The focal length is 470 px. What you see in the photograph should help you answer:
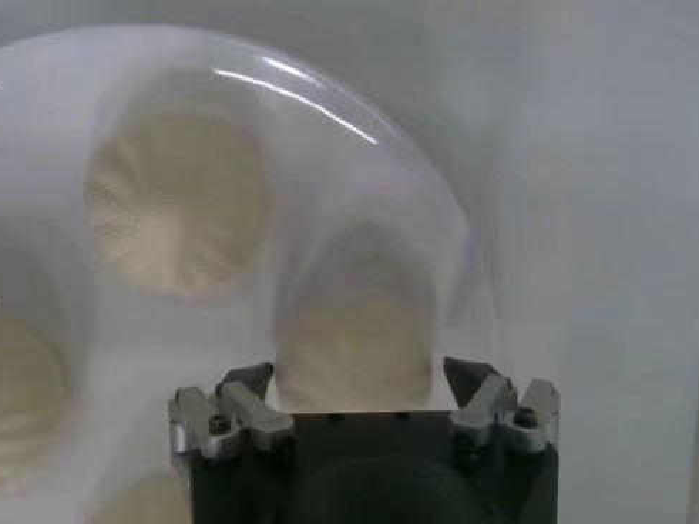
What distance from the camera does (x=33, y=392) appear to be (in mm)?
208

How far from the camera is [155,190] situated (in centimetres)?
21.2

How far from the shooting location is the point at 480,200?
26.7 cm

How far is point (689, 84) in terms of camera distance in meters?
0.291

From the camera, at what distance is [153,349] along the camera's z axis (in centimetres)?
22.8

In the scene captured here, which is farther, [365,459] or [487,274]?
[487,274]

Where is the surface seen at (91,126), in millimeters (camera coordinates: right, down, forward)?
(-116, -61, 209)

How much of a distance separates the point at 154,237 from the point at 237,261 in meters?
0.039

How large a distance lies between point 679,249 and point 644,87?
104 millimetres

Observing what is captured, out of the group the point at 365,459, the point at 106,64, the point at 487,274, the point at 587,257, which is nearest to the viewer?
the point at 365,459

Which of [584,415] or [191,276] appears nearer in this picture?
[191,276]

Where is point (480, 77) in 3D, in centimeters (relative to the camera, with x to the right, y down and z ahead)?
(7.4, -10.4, 26.5)

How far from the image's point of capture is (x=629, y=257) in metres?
0.290

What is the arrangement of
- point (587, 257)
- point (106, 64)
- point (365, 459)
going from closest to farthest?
point (365, 459)
point (106, 64)
point (587, 257)

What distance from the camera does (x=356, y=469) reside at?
5.35 inches

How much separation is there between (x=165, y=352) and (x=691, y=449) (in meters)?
0.334

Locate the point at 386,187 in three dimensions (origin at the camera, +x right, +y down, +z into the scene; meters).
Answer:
(0.018, -0.037, 0.237)

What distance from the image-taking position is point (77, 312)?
219 millimetres

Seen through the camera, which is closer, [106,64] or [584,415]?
[106,64]

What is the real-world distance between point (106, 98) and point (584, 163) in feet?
0.851

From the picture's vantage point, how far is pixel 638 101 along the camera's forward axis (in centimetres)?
28.6

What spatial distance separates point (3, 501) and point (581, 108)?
366mm

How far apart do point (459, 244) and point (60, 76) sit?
0.650 ft
